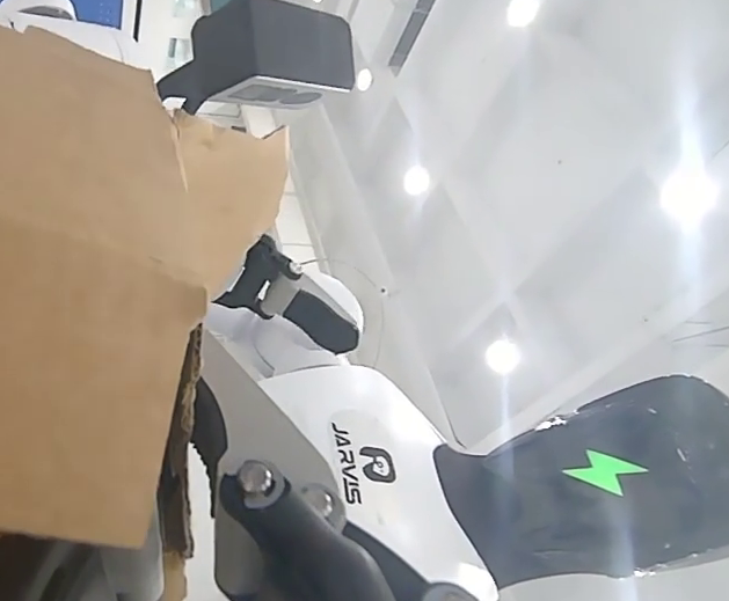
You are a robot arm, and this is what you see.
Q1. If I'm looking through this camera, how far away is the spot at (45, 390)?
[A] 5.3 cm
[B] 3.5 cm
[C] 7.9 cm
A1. A

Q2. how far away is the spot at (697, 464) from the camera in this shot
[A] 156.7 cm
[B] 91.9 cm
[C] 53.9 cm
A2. C

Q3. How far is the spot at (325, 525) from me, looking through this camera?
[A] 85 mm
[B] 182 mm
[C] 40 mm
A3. A

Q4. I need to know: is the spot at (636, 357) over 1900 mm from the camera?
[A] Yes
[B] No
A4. A

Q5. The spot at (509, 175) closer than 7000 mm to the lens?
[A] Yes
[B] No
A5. A

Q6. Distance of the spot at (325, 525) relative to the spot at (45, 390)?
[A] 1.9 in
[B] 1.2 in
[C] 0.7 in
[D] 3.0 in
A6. A

